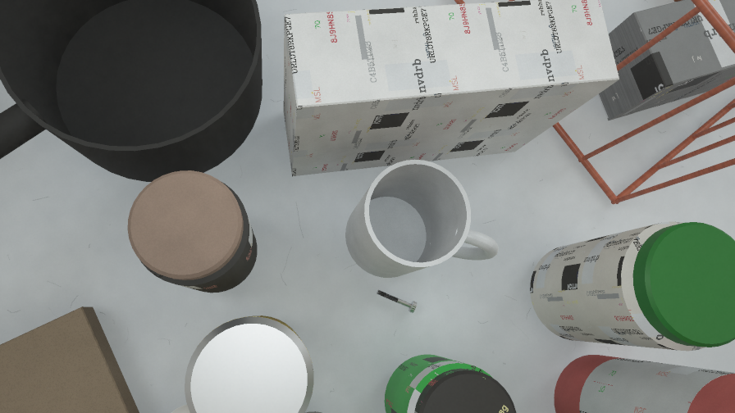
What's the distance to the jar at 641,288 from the camera position? Measure in millimetres. 321mm
What's the distance to the box at 670,60 from the camera position? Measure in millimetres. 436mm
What's the distance to the can at 250,369 from the camera position? Measure in millimetres. 314mm
What's the distance to the point at 596,158 from the camera position? Measure in millimetres. 499mm
What's the distance to the point at 412,210 from the camera position? Measure in millimetres. 458mm
What's the distance to the point at 655,397 from the camera position? Measure in millimetres. 338mm
what depth is the point at 610,260 at
Measure in millimetres. 352mm
How far is the point at 614,228 from where the picture was taken? Measure in millimetres. 488mm
